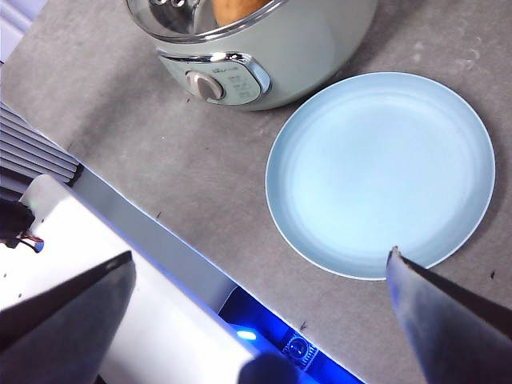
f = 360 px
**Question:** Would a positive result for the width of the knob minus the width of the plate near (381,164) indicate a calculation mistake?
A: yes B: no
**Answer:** A: yes

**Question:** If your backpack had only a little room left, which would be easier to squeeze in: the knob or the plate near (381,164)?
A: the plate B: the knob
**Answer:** B: the knob

